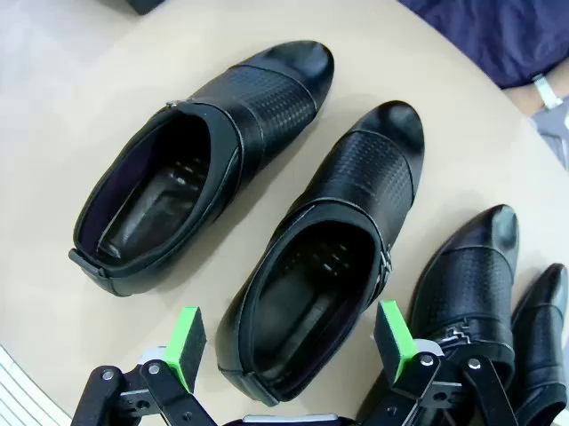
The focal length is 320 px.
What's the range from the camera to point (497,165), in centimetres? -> It's about 31.4 centimetres away.
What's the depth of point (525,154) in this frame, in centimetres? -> Looks like 32.6 centimetres.
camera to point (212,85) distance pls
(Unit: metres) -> About 0.225 metres from the camera.
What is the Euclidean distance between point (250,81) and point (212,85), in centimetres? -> Roughly 2.8 centimetres.
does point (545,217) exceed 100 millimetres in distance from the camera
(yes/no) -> Yes.
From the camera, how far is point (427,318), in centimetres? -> The depth is 22.5 centimetres.
